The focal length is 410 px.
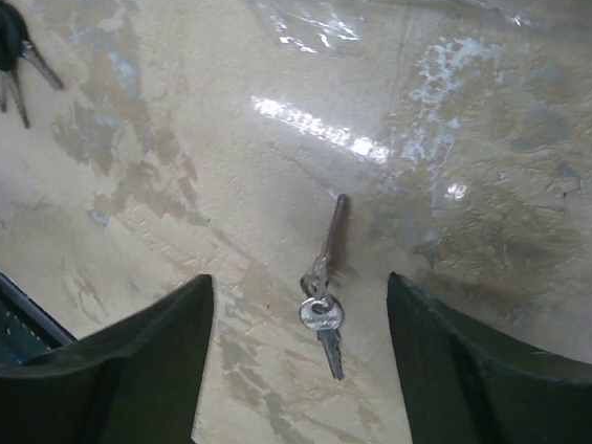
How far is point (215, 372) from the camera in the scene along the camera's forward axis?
9.80 inches

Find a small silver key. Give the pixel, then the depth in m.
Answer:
(323, 317), 0.185 m

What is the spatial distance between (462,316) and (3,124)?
330mm

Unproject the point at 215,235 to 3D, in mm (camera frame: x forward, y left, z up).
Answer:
(209, 41, -7)

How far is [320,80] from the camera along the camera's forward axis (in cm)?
15.1

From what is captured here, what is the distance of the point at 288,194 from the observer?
0.574 feet

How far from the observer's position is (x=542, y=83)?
0.11m

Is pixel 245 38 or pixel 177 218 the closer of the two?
pixel 245 38

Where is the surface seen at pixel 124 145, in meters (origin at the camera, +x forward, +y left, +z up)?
(0.227, 0.094, 0.042)

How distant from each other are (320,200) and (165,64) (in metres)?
0.10

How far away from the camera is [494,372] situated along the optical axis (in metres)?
0.06

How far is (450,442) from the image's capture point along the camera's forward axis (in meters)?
0.08

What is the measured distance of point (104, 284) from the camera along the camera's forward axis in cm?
29.0

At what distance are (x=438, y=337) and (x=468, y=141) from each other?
6.8 centimetres

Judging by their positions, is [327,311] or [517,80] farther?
[327,311]

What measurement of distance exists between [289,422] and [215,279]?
0.296 feet

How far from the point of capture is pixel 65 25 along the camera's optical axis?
222 mm

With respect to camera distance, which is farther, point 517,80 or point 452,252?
point 452,252
